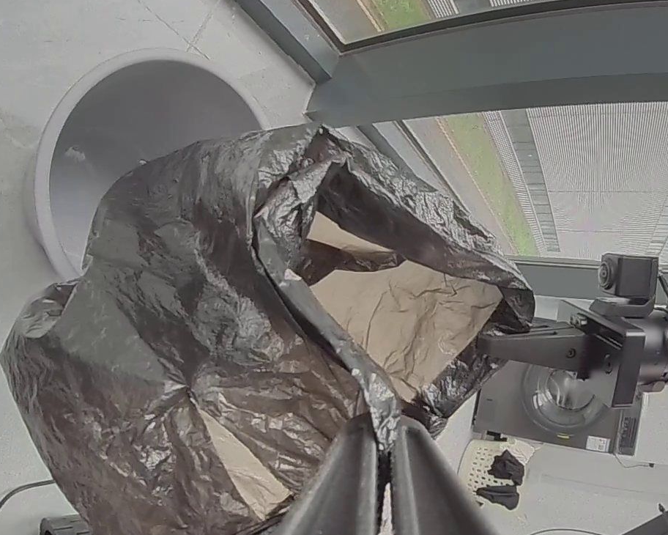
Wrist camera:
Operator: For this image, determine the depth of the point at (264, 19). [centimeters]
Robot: 56.2 cm
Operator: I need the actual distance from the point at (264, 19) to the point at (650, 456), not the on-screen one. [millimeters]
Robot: 2707 mm
